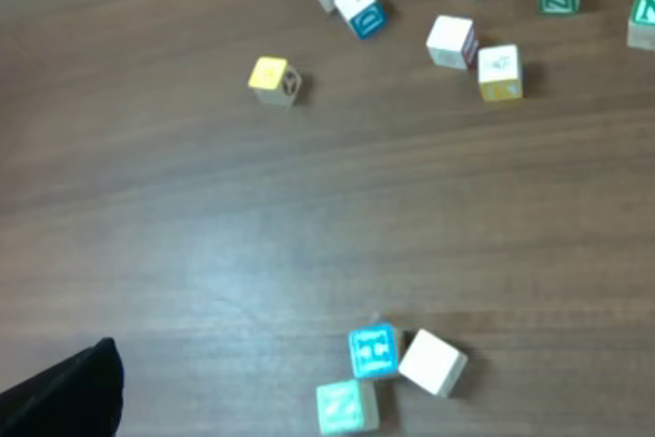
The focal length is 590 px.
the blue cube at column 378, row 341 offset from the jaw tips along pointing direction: 9.0 in
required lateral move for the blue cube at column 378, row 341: Left
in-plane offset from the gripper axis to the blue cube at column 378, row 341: 0.8 in to the left, 7.7 in down
